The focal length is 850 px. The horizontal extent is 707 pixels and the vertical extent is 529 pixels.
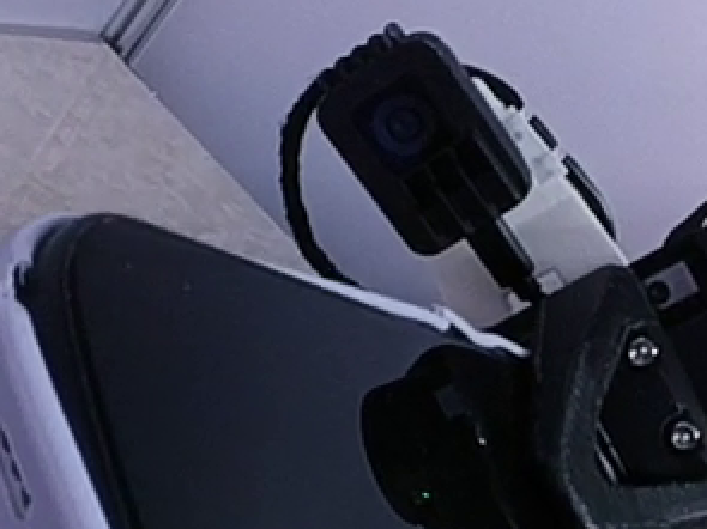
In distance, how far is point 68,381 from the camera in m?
0.058

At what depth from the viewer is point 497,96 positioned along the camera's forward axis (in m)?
0.217

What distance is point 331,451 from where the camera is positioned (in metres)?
0.083

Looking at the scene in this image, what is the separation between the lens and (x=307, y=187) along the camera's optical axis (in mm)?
704

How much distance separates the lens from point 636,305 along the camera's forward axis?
18.1 centimetres

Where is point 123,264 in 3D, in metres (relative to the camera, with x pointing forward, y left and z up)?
(0.070, 0.019, 0.000)

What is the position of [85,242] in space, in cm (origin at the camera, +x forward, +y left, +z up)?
(6.7, 2.2, 0.2)

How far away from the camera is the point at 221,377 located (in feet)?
0.243

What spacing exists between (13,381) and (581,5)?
633mm

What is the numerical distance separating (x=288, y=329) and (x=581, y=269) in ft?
0.480

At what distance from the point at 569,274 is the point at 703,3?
1.516 feet

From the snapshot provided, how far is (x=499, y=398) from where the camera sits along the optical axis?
0.138 metres

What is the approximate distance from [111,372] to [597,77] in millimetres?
615

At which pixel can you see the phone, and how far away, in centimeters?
(288,527), 7.0 centimeters

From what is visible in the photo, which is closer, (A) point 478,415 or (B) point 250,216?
(A) point 478,415

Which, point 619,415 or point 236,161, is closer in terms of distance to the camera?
point 619,415

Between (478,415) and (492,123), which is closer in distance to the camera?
(478,415)

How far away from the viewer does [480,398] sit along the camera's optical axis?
132mm
